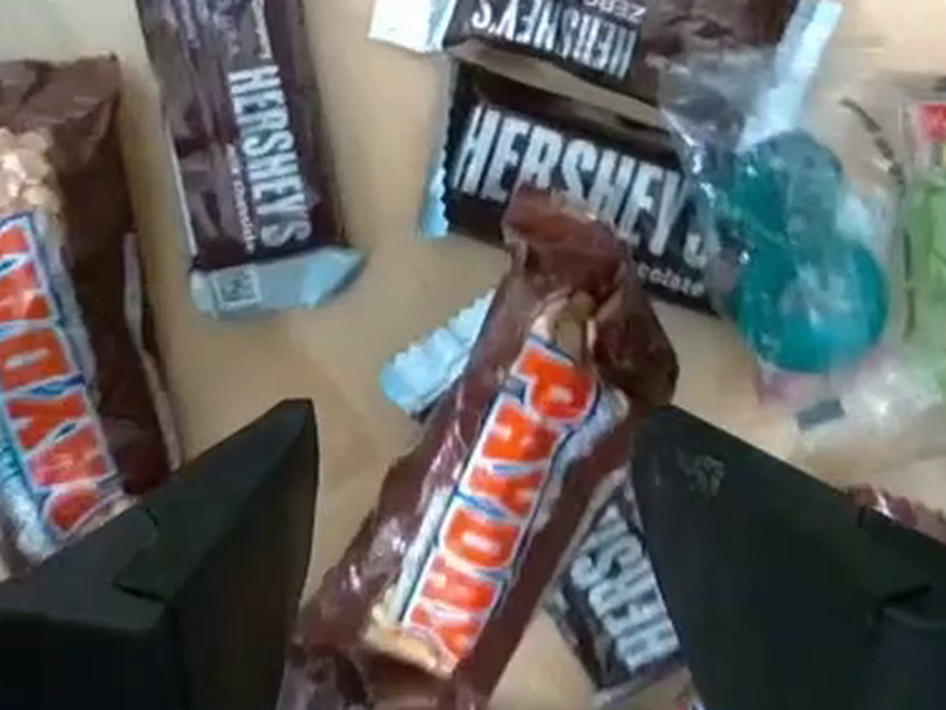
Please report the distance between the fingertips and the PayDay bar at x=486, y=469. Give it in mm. 28mm
